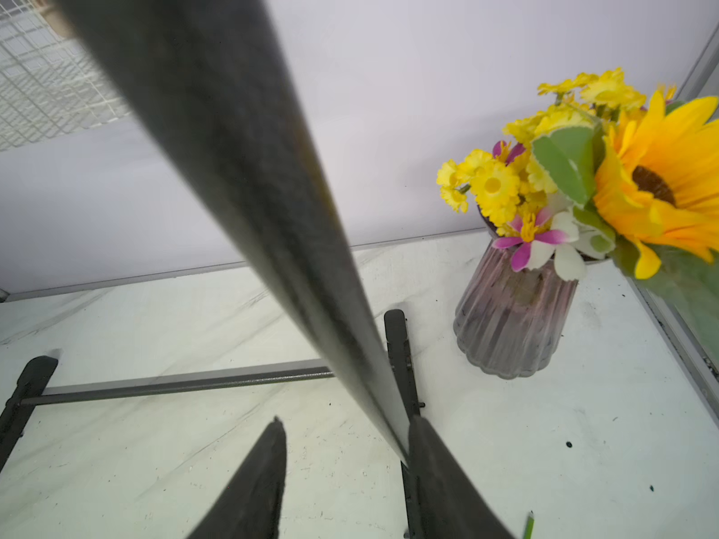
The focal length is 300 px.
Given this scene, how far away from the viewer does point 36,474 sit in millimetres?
382

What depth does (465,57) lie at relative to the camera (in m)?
0.304

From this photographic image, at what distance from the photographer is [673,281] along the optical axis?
12.6 cm

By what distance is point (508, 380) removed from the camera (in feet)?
1.135

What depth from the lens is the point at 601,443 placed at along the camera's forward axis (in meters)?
0.305

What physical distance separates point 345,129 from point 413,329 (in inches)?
9.76

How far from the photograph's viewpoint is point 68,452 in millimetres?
390

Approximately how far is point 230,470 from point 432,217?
1.342 feet

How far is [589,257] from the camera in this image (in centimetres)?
17.1

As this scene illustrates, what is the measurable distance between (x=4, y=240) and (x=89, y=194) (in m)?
0.240

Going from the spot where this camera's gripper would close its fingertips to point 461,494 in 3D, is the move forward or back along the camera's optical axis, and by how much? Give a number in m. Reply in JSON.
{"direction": "back", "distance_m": 0.031}

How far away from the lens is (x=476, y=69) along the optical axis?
1.027 feet

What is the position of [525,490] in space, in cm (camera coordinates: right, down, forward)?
(15.4, 19.2, 29.4)

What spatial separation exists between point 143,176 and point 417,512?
1.599ft

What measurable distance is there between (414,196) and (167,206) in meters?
0.372

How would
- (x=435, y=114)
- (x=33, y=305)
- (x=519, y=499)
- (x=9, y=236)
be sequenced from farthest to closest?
(x=33, y=305), (x=9, y=236), (x=435, y=114), (x=519, y=499)

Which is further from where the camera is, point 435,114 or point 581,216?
point 435,114

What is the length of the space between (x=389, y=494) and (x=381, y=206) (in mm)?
330

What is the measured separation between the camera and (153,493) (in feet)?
1.133

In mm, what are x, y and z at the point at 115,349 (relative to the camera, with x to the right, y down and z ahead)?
(-394, 119, 469)

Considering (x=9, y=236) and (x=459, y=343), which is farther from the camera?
(x=9, y=236)

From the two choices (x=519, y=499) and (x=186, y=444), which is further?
(x=186, y=444)

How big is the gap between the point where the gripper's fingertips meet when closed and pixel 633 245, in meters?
0.134

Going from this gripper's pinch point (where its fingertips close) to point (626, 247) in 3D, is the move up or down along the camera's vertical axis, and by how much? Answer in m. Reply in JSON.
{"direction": "up", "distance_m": 0.057}

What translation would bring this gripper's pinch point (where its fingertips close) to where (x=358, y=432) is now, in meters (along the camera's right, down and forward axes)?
(0.002, 0.122, 0.247)

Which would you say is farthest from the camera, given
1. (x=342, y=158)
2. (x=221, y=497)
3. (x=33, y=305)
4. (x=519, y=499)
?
(x=33, y=305)

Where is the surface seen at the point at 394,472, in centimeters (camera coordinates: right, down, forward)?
(3.5, 19.5, 31.7)
